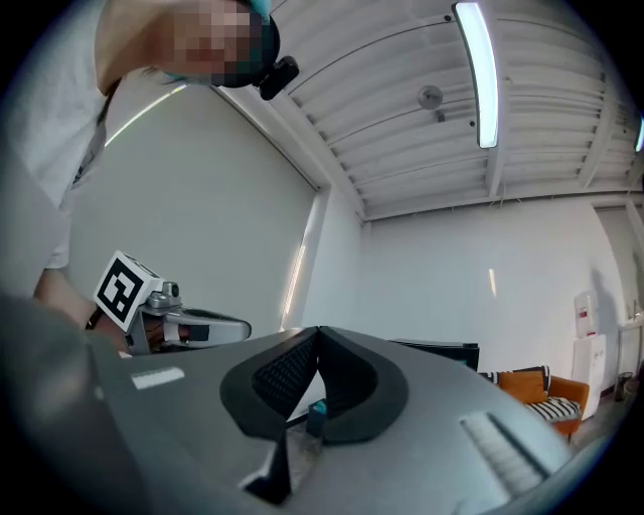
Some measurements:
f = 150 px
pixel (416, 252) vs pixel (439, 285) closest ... pixel (439, 285)
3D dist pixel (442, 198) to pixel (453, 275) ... 1.08 meters
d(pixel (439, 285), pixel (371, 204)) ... 1.57 meters
